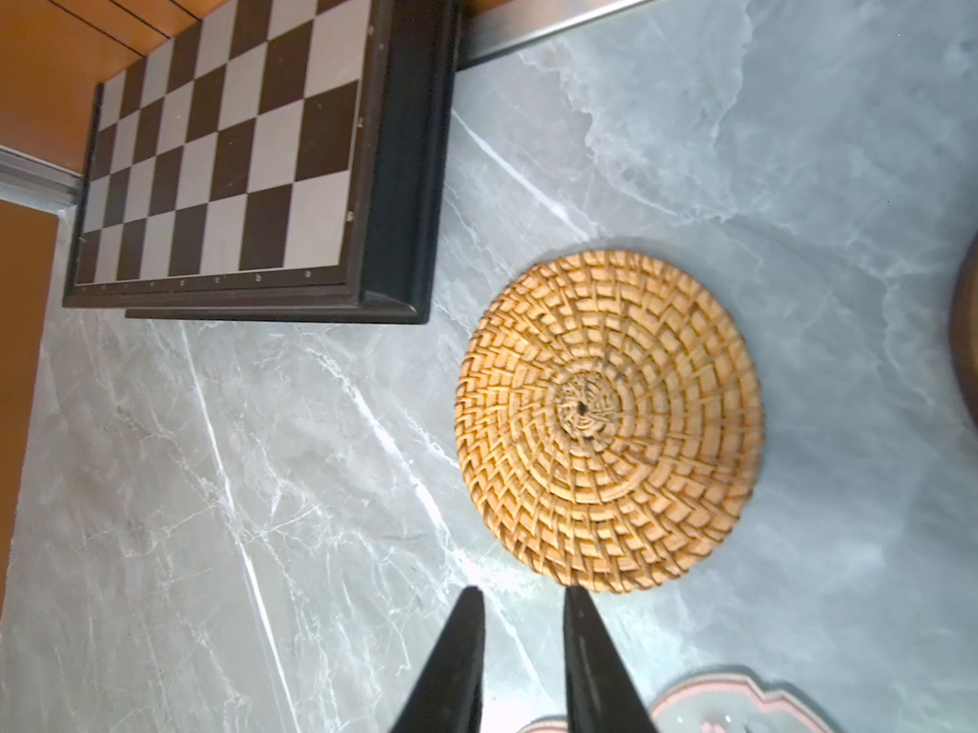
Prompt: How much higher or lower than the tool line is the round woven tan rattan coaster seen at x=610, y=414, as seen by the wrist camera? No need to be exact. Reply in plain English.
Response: To bring the jaws onto the round woven tan rattan coaster vertically in the wrist view, the gripper should travel 12 mm up.

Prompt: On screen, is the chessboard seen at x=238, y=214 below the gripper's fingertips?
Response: No.

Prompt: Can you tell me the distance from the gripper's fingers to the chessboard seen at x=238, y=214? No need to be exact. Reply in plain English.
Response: Measured at the fingertips, my distance to the chessboard is 210 mm.

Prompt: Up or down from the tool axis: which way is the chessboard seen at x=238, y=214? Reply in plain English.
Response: To aim directly at the chessboard seen at x=238, y=214, the end effector must shift, in its own frame, up.

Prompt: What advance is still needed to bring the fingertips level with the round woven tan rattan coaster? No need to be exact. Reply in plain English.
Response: The axial distance from the jaws to the round woven tan rattan coaster is 55 mm.

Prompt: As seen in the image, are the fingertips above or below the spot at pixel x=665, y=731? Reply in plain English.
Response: In the image, the fingertips are above the spot at pixel x=665, y=731.

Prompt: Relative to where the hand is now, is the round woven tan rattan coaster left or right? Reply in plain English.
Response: To bring the tool in line with the round woven tan rattan coaster, nudge it right.

